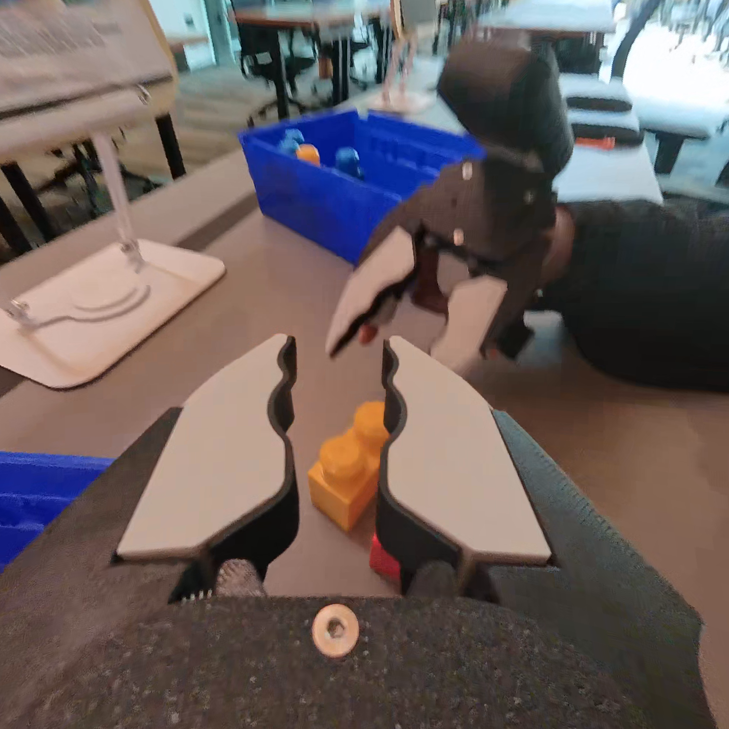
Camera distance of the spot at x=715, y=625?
8.5 inches from the camera.
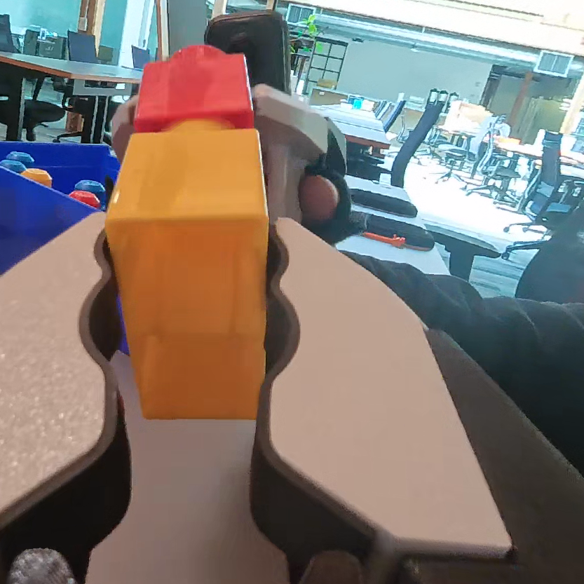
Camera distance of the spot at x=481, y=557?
2.6 inches from the camera.
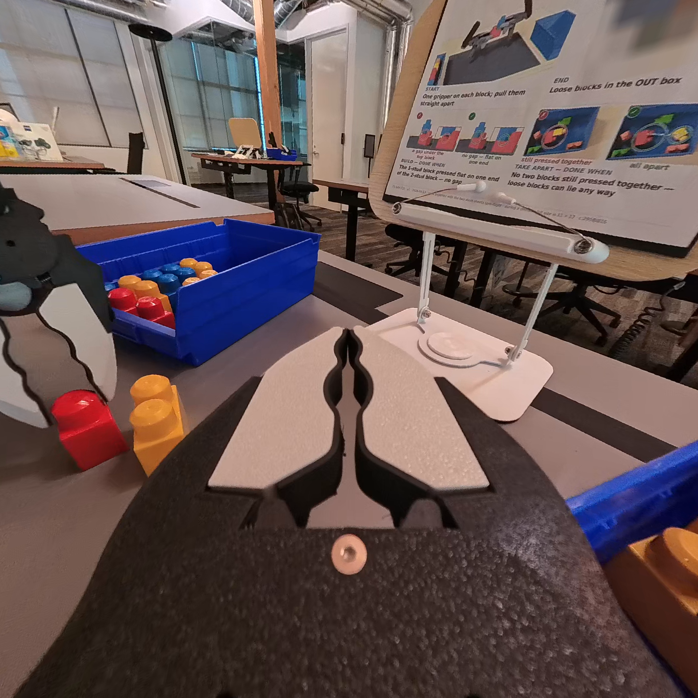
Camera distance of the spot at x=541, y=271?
122.4 inches from the camera.
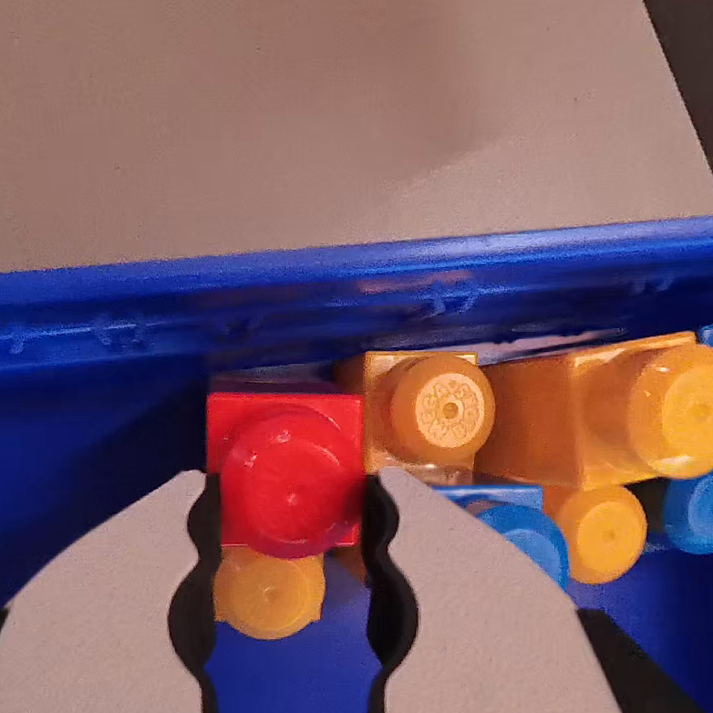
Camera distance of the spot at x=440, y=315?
6.9 inches from the camera.
